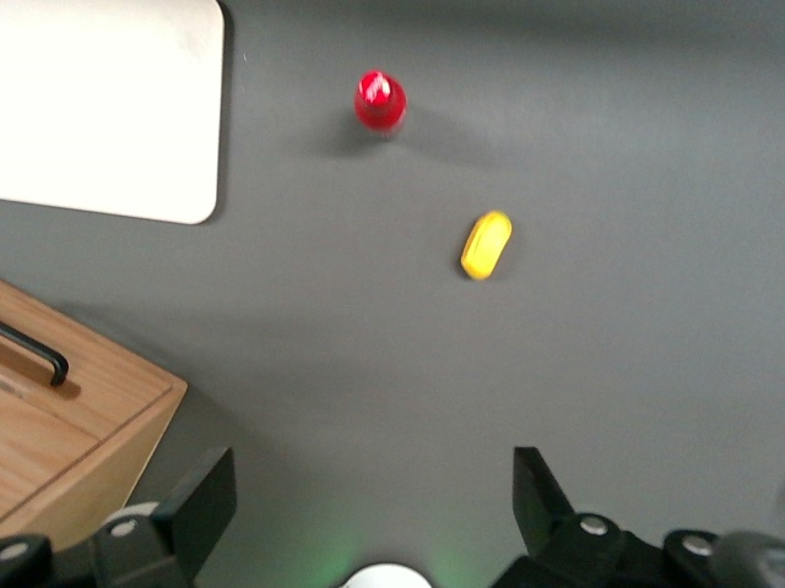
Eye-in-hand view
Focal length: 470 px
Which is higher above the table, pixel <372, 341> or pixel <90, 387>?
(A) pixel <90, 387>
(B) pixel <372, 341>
(A) pixel <90, 387>
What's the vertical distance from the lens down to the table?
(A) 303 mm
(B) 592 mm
(B) 592 mm
